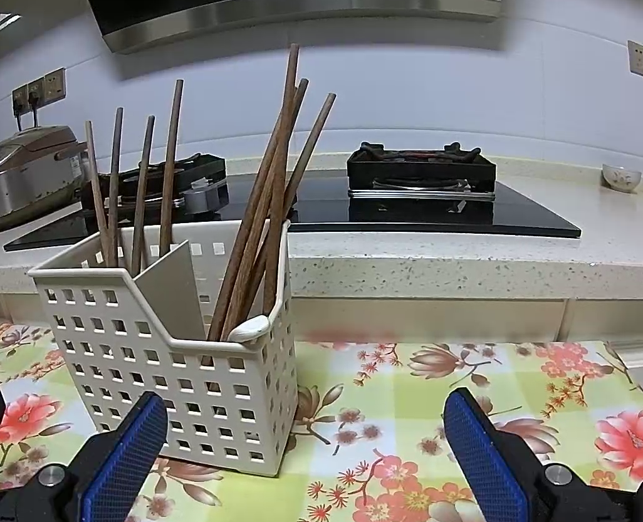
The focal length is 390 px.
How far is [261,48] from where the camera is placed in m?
0.813

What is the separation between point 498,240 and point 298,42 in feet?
2.299

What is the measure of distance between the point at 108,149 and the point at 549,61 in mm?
1181

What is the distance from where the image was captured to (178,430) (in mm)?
214

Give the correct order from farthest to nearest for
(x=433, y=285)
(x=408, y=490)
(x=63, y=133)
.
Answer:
(x=63, y=133) → (x=433, y=285) → (x=408, y=490)

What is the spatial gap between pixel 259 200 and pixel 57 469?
0.585 ft

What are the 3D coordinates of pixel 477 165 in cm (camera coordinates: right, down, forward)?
(21.5, -13.5, 49.2)

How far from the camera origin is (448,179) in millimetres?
506

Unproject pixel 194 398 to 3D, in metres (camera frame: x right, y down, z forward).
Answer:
(-0.072, 0.077, 0.199)

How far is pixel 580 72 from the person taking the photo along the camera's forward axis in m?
0.721

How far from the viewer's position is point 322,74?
2.701ft

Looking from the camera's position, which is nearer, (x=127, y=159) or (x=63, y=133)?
(x=63, y=133)

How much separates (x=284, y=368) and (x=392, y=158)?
0.408 m

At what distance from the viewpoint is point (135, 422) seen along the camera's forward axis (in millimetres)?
90

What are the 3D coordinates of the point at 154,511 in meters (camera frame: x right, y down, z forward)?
(-0.105, 0.156, 0.188)

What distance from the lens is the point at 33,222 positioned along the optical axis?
69.5 centimetres

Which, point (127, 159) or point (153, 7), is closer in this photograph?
point (153, 7)

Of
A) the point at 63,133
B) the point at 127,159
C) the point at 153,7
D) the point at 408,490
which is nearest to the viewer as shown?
the point at 408,490

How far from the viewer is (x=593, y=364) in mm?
305

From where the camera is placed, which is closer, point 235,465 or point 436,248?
point 235,465

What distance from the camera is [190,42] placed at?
818 millimetres

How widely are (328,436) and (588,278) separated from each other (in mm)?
274

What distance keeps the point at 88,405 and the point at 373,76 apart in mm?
839
